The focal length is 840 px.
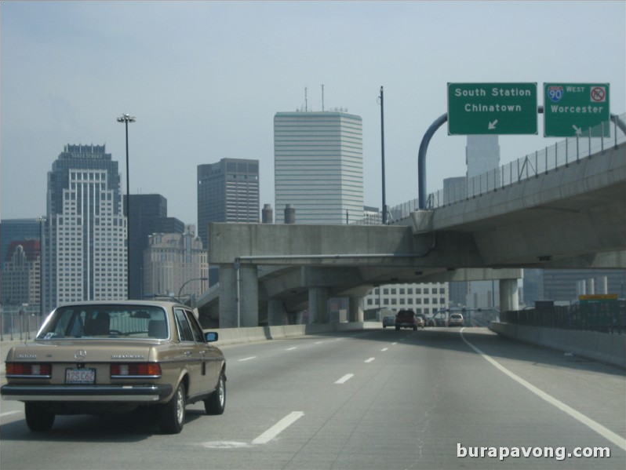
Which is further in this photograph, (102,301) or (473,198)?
(473,198)

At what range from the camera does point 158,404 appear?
1018 cm

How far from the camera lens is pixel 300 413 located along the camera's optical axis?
42.1 feet

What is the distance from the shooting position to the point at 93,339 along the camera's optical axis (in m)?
10.1

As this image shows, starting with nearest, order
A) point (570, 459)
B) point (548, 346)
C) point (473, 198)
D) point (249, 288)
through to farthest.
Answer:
point (570, 459), point (548, 346), point (473, 198), point (249, 288)

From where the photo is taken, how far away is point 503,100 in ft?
123

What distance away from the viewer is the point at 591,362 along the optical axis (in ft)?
83.9

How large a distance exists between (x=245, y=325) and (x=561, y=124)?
23.1 m

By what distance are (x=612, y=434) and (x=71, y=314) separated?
23.7 feet

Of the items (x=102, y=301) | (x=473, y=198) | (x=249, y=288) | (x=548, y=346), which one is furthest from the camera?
(x=249, y=288)

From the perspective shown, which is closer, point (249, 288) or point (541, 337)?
point (541, 337)

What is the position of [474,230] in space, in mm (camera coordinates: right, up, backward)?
(9319, 272, -48406)

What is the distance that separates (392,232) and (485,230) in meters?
5.97

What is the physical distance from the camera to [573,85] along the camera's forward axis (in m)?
36.3

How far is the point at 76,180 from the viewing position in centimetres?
7813

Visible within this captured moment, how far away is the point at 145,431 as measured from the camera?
35.1ft

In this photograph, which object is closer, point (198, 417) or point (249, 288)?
point (198, 417)

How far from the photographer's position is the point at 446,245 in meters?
50.5

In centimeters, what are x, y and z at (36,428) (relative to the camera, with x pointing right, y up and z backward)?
(-343, -241, -1040)

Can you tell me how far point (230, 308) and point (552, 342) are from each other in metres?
21.5

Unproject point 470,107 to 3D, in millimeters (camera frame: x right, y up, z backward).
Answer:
(7085, 5759, -37721)

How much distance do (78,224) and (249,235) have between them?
87.4ft

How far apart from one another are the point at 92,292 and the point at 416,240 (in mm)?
30117
